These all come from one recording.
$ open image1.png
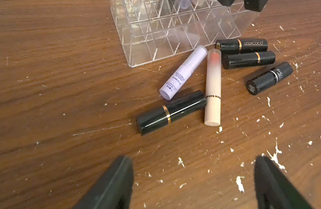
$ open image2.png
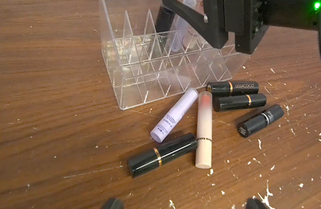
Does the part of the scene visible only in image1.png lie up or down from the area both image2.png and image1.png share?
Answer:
down
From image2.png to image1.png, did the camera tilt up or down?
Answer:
down
